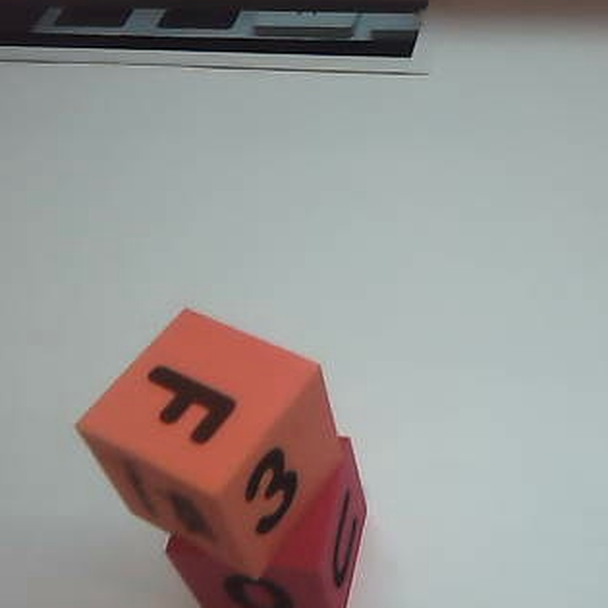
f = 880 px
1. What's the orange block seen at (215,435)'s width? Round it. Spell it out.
Seven centimetres
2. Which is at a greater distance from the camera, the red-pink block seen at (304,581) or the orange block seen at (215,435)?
The red-pink block
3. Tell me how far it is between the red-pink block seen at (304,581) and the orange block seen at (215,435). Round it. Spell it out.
Six centimetres
